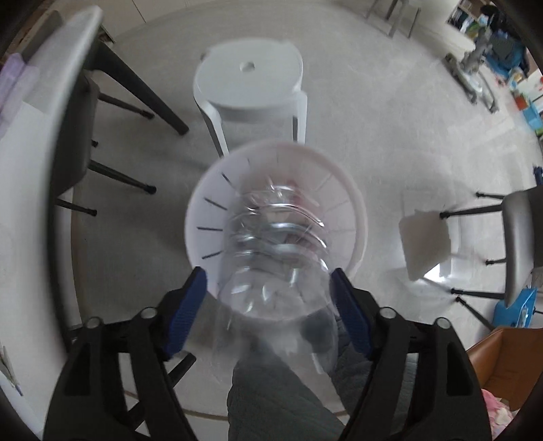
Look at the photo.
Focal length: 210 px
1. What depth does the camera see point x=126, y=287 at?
80.7 centimeters
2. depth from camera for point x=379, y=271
77.0 centimeters
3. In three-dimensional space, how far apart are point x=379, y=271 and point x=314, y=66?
105.7 centimeters
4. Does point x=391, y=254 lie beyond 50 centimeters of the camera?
yes
